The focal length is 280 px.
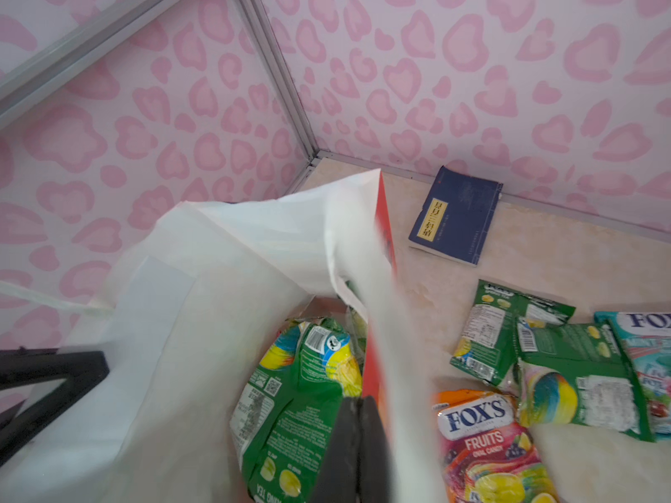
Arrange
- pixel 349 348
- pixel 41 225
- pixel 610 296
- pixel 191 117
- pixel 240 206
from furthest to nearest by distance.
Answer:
pixel 191 117 > pixel 41 225 > pixel 610 296 > pixel 349 348 > pixel 240 206

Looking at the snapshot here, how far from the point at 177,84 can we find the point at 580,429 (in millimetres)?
790

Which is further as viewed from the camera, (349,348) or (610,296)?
(610,296)

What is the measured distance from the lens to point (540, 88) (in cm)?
39.1

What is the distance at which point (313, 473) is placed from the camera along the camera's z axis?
195mm

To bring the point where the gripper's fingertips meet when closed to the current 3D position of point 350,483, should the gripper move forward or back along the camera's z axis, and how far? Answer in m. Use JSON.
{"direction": "back", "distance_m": 0.033}

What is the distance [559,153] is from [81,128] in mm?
743

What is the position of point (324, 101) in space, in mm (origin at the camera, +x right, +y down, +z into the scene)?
(-23, -325, 655)

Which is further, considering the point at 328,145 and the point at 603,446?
the point at 328,145

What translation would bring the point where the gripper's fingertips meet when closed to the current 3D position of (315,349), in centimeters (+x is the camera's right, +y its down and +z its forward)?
(-2.0, 2.0, 12.4)

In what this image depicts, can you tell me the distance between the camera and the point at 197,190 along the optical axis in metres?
0.610

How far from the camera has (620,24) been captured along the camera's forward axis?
11.84 inches

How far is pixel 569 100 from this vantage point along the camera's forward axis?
1.247ft

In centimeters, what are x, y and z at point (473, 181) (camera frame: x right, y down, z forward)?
(28.3, -13.4, 55.7)

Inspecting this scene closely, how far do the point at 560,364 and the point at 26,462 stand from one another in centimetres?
46.9

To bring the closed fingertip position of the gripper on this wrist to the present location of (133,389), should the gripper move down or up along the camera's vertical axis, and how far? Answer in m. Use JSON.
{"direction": "down", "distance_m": 0.027}

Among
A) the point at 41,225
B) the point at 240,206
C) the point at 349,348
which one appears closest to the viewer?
the point at 240,206

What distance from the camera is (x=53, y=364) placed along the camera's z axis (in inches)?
5.62

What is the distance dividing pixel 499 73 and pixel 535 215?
9.46 inches

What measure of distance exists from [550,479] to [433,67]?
57.1cm

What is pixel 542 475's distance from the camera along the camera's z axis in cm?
31.0

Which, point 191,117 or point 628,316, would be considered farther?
point 191,117

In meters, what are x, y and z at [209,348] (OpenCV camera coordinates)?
(-0.092, 0.067, 0.216)

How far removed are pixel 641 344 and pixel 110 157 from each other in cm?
81.6

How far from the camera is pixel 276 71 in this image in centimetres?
63.6

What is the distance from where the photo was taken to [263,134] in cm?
68.9

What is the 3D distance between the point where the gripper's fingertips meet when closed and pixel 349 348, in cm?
11.7
